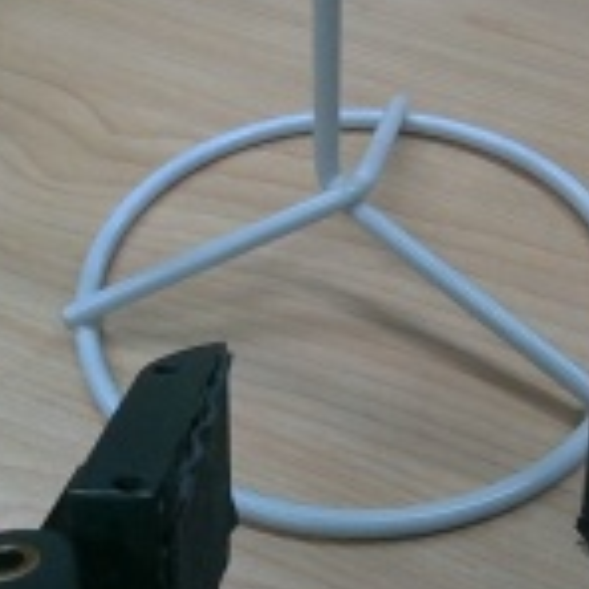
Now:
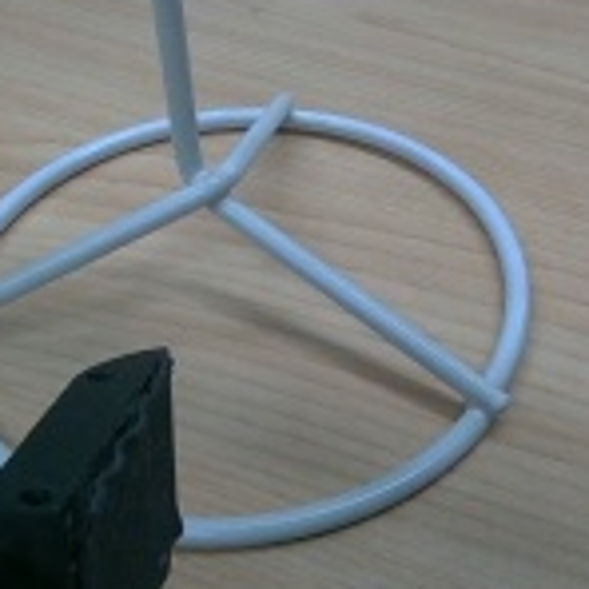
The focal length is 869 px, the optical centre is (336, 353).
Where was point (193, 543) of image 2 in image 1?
[327, 532]
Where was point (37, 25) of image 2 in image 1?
[152, 17]
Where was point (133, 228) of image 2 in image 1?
[272, 229]
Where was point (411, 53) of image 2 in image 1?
[519, 57]
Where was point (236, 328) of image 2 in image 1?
[360, 326]
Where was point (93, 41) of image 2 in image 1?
[207, 35]
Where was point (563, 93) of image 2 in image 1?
out of view
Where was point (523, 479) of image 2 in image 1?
out of view
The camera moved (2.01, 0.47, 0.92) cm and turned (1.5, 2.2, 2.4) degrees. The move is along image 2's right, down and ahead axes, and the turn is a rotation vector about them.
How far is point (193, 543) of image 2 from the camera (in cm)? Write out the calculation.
Same point in image 1: (327, 532)
Lens distortion: small
Without the rotation = (327, 532) rotated by (-1.5, -2.2, -2.4) degrees = (301, 557)
Disparity in x = 301 - 193 = 108 px
Pixels from centre = 301 - 336 = -35 px
Depth = (focal length * move right - pixels from centre * move ahead) / disparity = (869 * 2.01 - (-35) * 0.92) / 108 = (1746.69 - (-32.2)) / 108 = 1778.89 / 108 = 16.5 cm
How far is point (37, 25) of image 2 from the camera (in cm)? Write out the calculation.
Same point in image 1: (152, 17)
Lens distortion: small
Without the rotation = (152, 17) rotated by (-1.5, -2.2, -2.4) degrees = (105, 49)
Disparity in x = 105 - 37 = 68 px
Pixels from centre = 105 - 336 = -231 px
Depth = (focal length * move right - pixels from centre * move ahead) / disparity = (869 * 2.01 - (-231) * 0.92) / 68 = (1746.69 - (-212.52)) / 68 = 1959.21 / 68 = 28.8 cm
